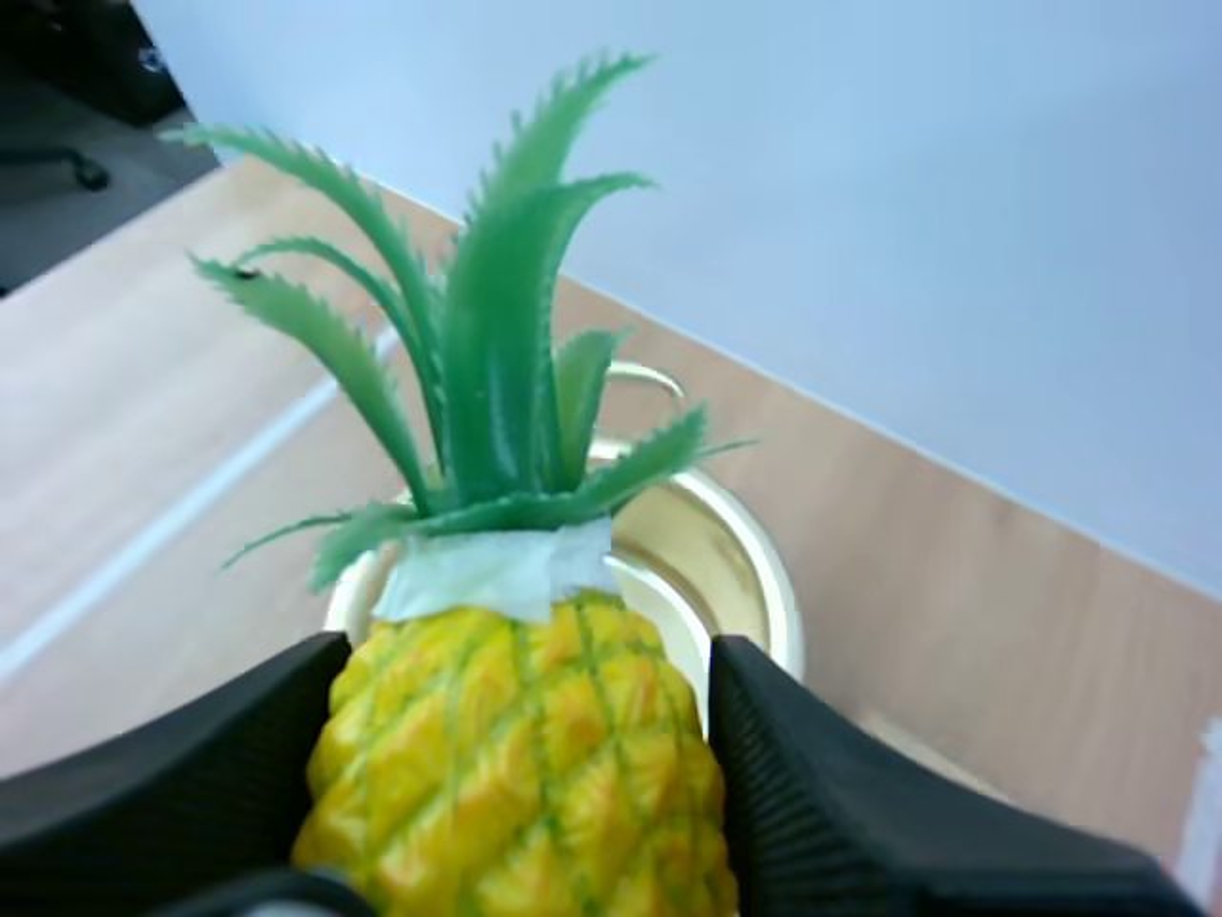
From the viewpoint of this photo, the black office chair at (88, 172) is 161 cm away.
